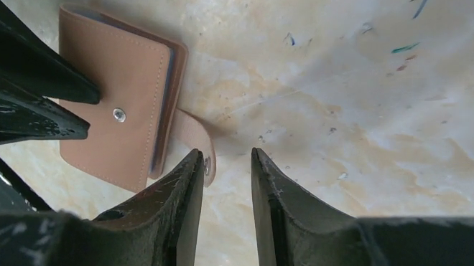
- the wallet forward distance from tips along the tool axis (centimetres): 5.2
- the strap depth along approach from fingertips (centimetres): 3.7
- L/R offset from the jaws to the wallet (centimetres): 5.6 left
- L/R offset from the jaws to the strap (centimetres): 2.5 left
